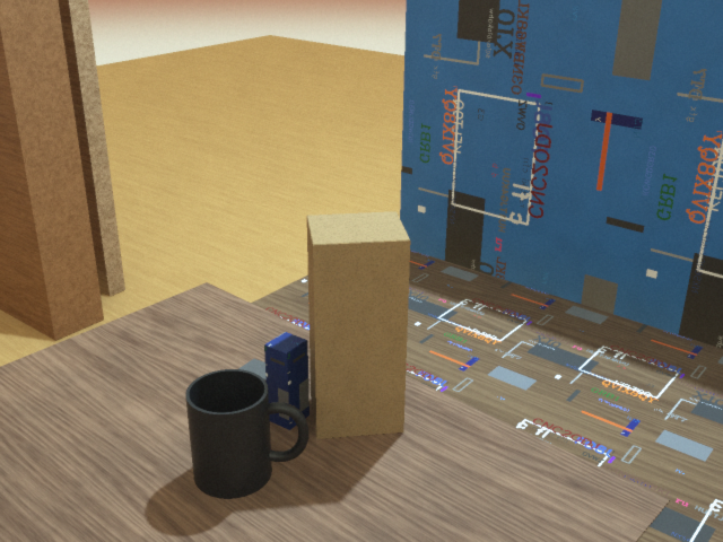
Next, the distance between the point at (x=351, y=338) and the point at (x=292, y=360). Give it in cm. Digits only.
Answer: 7.0
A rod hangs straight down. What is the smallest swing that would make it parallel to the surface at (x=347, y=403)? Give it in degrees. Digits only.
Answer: 0
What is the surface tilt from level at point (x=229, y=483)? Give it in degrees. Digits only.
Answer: 90
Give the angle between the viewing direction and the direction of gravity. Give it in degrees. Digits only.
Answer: 65
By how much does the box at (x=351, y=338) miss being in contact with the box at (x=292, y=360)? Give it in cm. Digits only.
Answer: 0.4
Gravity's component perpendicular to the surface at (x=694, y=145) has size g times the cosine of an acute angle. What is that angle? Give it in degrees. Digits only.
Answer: 90
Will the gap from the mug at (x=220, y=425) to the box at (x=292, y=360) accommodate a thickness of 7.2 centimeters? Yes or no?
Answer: No.
